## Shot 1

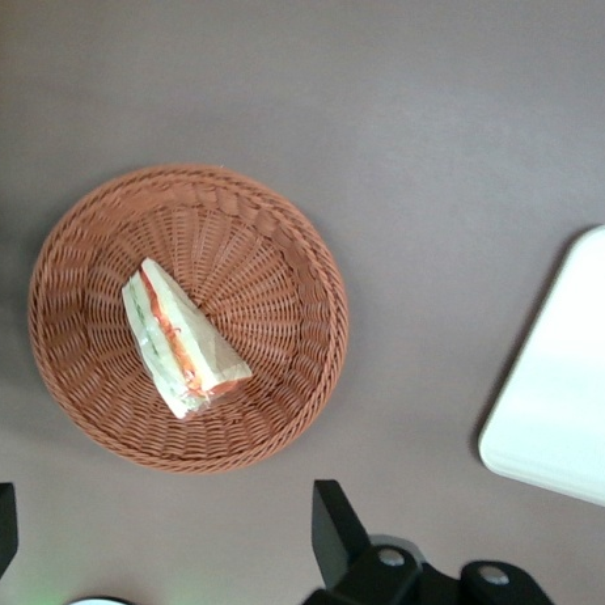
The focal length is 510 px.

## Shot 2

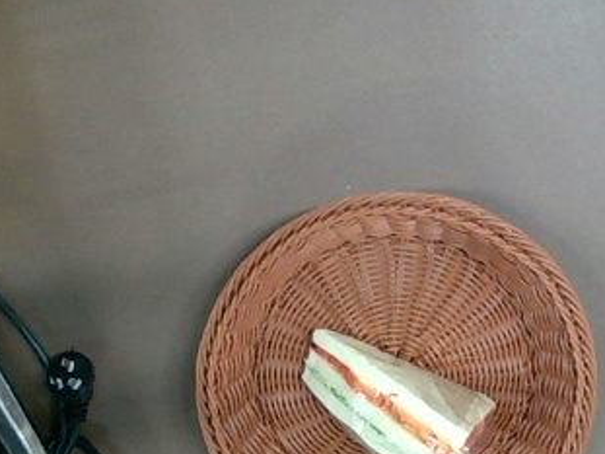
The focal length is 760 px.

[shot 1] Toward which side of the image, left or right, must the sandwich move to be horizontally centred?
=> Right
